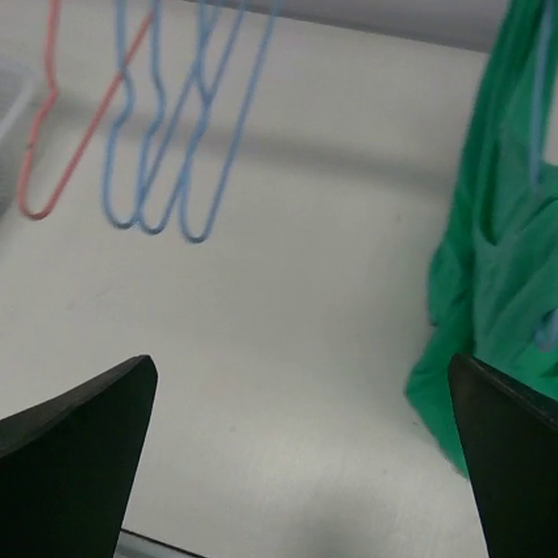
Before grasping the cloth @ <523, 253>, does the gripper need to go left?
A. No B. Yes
A. No
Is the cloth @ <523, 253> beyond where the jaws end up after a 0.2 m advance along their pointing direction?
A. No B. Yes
A. No
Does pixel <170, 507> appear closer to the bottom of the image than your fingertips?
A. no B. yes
B. yes
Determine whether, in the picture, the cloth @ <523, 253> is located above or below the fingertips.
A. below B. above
B. above
